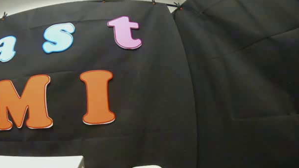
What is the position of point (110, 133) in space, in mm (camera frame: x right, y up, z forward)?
(-174, -257, 669)

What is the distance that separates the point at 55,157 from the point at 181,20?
3.932 ft

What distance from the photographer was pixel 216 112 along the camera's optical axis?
75.7cm

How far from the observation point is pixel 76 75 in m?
0.704

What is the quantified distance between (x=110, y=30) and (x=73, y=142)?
2.334ft

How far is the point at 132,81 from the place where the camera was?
785 millimetres

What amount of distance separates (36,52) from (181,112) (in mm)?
860

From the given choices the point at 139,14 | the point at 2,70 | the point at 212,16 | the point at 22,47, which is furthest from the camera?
the point at 139,14

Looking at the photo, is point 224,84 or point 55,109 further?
point 224,84

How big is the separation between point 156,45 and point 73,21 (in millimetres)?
511

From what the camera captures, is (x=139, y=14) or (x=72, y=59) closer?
(x=72, y=59)

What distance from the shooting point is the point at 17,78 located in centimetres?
59.6

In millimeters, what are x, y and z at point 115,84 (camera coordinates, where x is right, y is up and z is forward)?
(-164, -4, 751)

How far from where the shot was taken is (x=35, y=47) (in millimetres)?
679

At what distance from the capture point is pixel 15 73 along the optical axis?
599 millimetres

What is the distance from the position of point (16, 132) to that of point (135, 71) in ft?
2.299

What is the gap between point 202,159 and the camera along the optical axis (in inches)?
29.15

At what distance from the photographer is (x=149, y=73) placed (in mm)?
833

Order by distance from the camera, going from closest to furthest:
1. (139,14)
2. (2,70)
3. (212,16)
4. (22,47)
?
(2,70), (22,47), (212,16), (139,14)

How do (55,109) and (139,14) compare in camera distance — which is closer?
(55,109)

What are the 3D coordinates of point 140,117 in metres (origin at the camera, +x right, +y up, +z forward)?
(-0.040, -0.180, 0.743)

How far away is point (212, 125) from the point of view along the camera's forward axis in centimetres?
75.5

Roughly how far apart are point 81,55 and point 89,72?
0.116 metres
